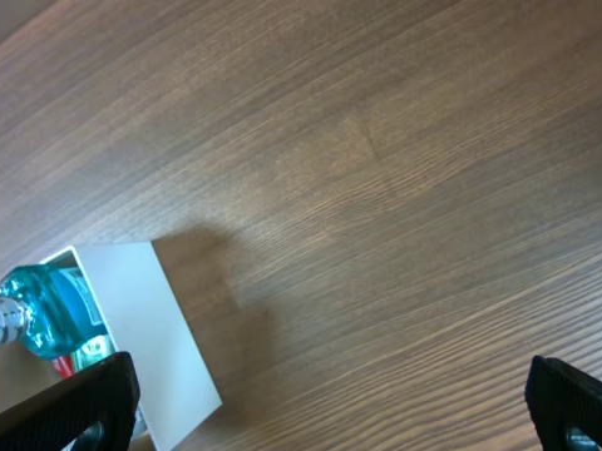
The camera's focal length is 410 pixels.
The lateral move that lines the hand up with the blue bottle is 0.223 m left.
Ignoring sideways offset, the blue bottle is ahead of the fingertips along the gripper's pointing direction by 0.169 m.
